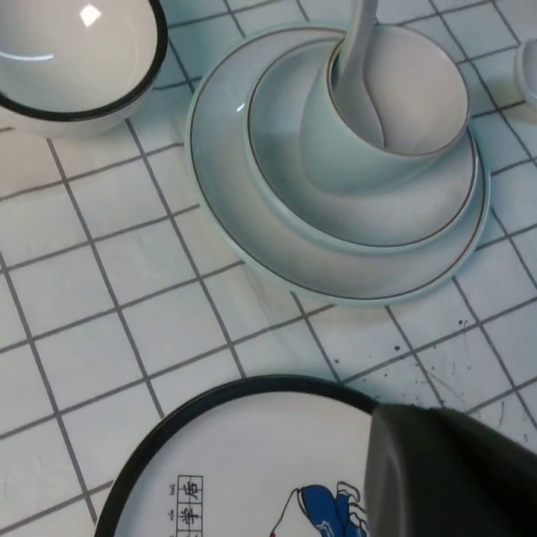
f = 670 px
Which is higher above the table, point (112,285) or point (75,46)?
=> It's point (75,46).
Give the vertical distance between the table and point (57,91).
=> Its height is 19 mm.
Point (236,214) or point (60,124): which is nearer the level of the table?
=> It's point (236,214).
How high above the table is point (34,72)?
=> It's 20 mm up.
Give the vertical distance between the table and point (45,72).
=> Its height is 19 mm.
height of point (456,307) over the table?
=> Its height is 0 mm.
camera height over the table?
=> It's 334 mm up.
